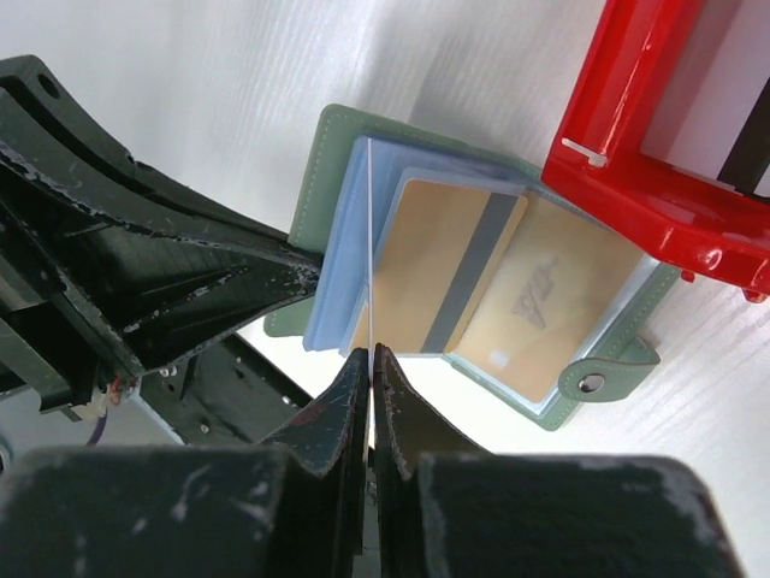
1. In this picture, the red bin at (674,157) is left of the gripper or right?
right
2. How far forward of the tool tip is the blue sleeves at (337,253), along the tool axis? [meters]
0.05 m
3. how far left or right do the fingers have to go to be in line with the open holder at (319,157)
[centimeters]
2 cm left
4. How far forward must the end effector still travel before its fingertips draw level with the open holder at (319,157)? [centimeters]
6 cm
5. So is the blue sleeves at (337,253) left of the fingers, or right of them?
left
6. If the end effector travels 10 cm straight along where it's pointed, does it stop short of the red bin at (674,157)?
no
